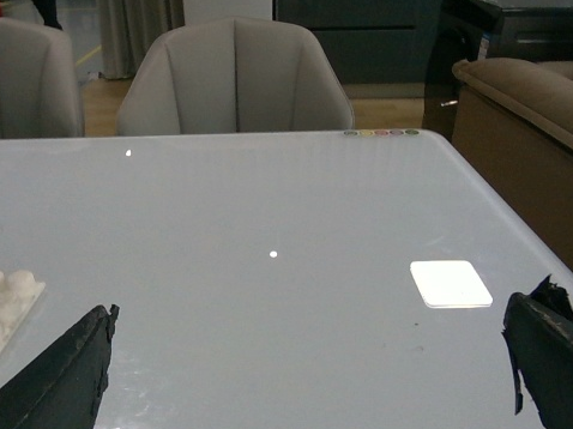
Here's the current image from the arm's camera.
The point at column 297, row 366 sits 43 cm from the camera.
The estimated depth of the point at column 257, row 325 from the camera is 46 cm.
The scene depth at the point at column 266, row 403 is 39 cm.
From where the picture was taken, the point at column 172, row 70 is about 98 cm away.
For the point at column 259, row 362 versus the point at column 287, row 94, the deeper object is the point at column 287, row 94.
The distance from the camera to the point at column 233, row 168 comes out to 76 cm.
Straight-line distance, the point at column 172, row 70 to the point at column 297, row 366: 75 cm.
